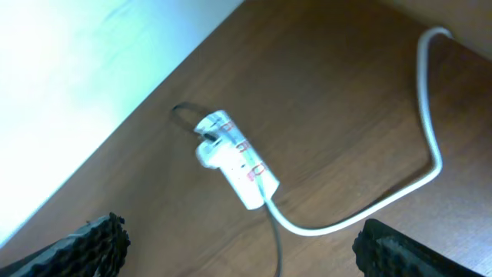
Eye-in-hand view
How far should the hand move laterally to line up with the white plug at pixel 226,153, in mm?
left: 34 mm
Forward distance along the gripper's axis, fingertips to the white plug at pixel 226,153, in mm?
approx. 333 mm
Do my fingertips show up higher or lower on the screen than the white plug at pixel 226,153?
lower
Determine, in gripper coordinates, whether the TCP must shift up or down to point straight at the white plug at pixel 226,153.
down
